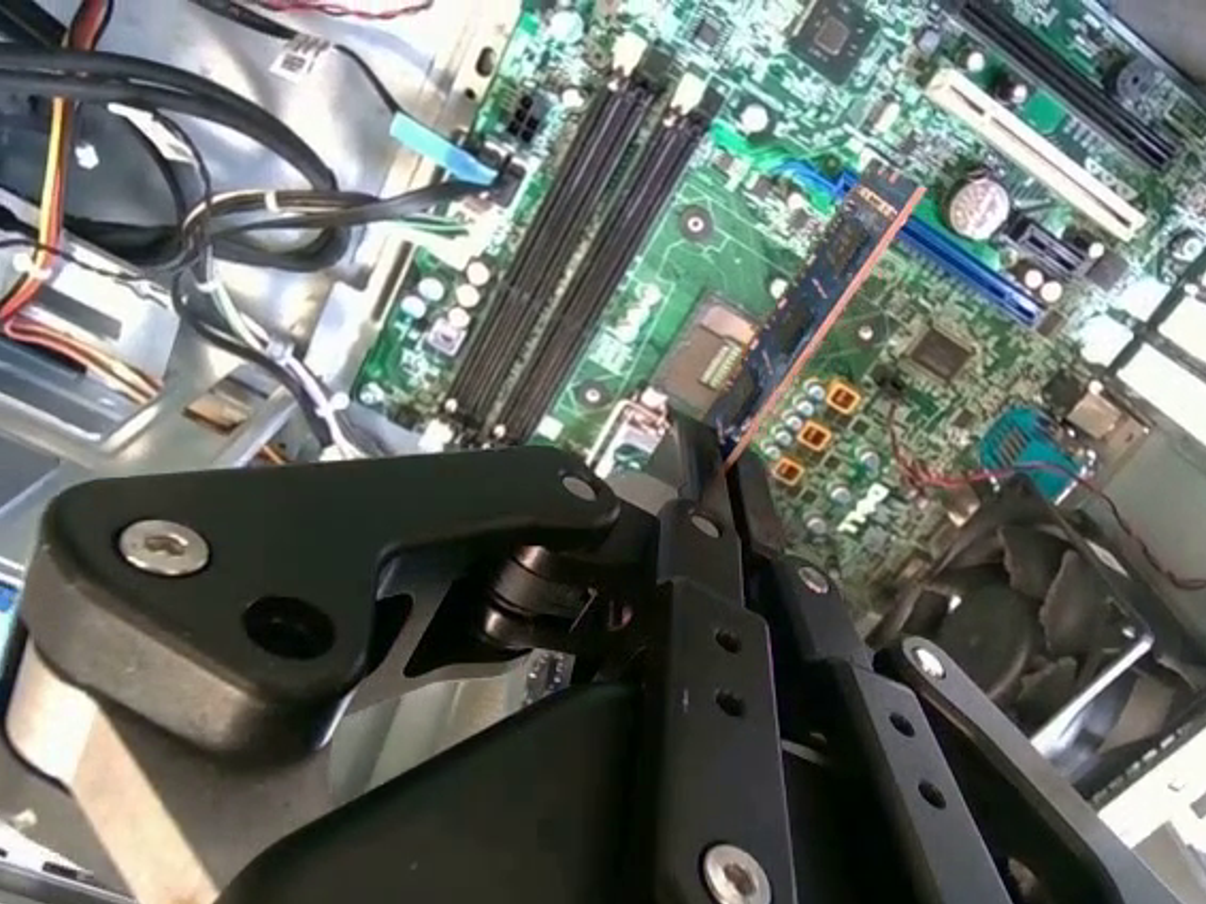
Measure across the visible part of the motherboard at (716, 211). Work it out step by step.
Physical size ≈ 24.7 cm
Endpoints: (476, 123), (1112, 357)
Apparent size = √((1112 - 476)² + (357 - 123)²) = 678 px
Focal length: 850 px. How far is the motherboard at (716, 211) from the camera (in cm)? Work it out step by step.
Distance from the camera = focal length · physical size / apparent size = 850 · 24.7 / 678 = 31.0 cm
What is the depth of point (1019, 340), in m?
0.32
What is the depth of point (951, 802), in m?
0.08
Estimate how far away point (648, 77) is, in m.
0.26
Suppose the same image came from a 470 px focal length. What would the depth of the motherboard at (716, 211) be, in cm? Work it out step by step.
Distance from the camera = focal length · physical size / apparent size = 470 · 24.7 / 678 = 17.1 cm
